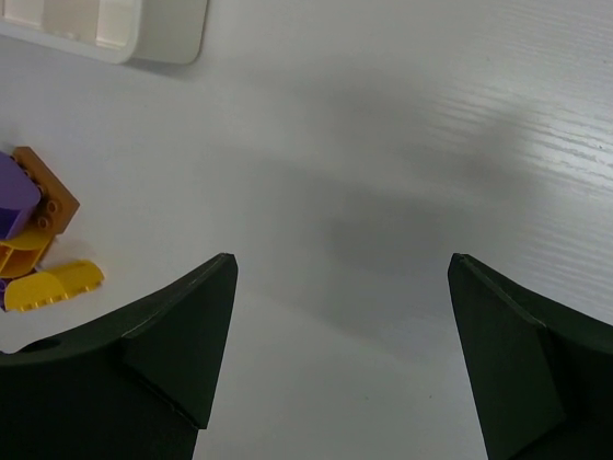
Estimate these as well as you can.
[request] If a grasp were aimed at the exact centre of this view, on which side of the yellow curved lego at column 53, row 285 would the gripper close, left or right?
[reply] Right.
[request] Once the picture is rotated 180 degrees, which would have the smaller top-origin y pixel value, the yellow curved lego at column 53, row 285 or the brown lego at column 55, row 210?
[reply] The yellow curved lego.
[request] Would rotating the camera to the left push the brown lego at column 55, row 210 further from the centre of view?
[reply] No.
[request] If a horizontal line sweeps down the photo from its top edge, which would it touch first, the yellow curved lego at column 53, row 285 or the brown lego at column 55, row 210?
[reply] The brown lego.
